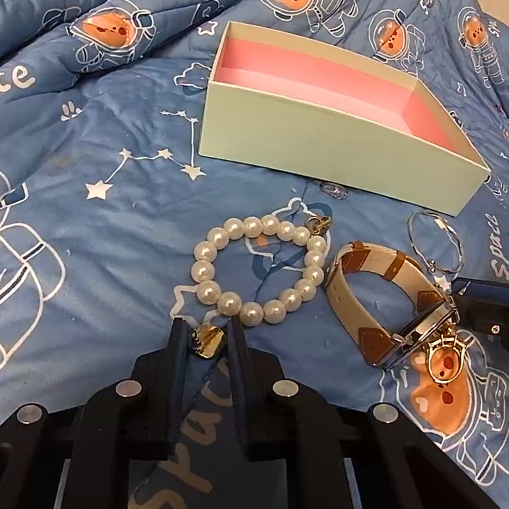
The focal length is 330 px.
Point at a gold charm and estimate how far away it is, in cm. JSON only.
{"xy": [210, 342], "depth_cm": 11.6}
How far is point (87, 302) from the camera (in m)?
0.115
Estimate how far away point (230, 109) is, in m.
0.163
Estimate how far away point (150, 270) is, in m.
0.131
